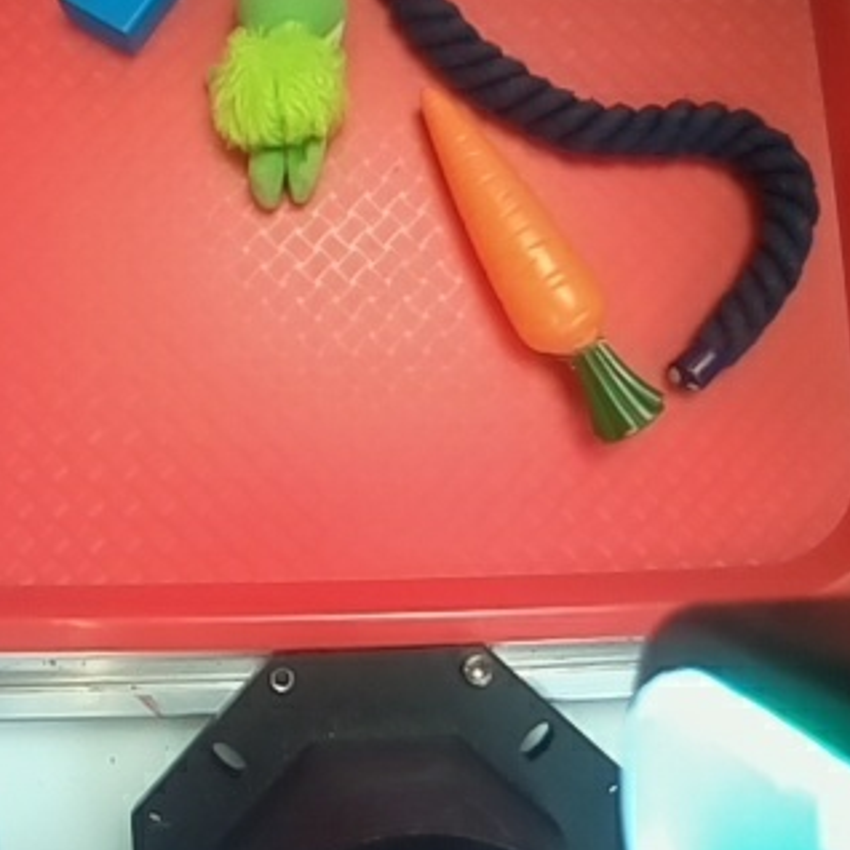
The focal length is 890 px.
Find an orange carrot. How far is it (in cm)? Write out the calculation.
Pixel: (509, 228)
Edges: (426, 92), (631, 433)
Apparent span = √((631 − 426)² + (433 − 92)²) = 398 px
Actual span ≈ 13.0 cm
Depth = focal length × actual span ÷ apparent span = 890 × 13.0 ÷ 398 = 29.1 cm
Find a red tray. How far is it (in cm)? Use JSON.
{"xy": [279, 527], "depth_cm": 29.3}
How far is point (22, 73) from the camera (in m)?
0.31
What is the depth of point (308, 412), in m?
0.30
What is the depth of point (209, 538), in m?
0.29
